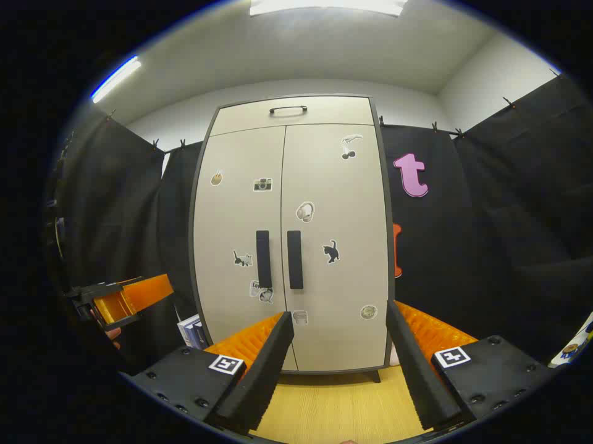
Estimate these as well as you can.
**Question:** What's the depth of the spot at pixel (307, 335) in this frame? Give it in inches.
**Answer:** That's 17.6 in.

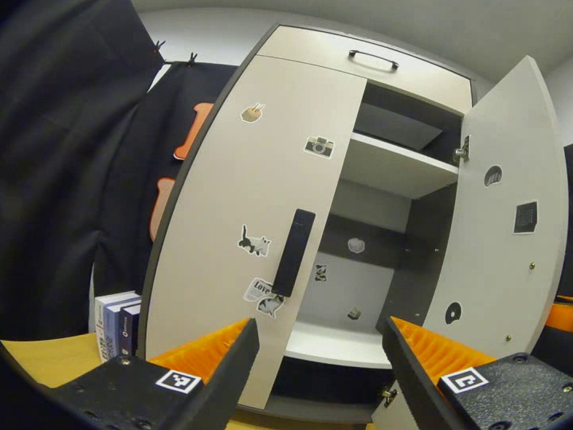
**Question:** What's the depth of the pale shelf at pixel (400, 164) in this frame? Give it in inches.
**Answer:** That's 18.9 in.

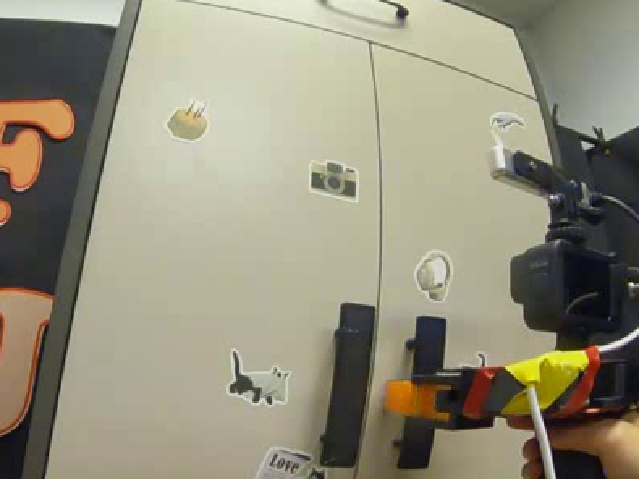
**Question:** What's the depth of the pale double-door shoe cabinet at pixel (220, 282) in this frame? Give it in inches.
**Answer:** That's 16.3 in.

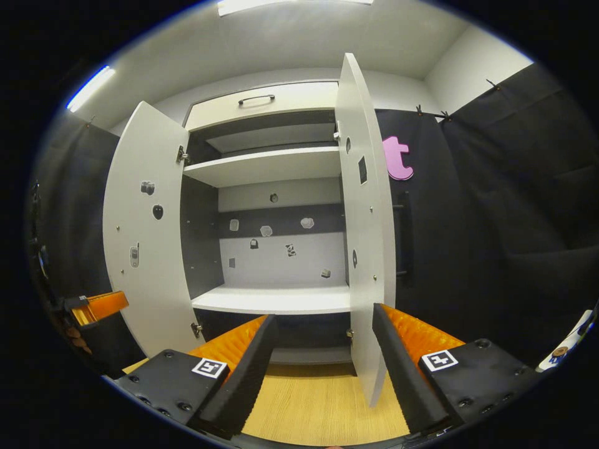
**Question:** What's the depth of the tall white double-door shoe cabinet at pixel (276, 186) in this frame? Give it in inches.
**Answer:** That's 17.4 in.

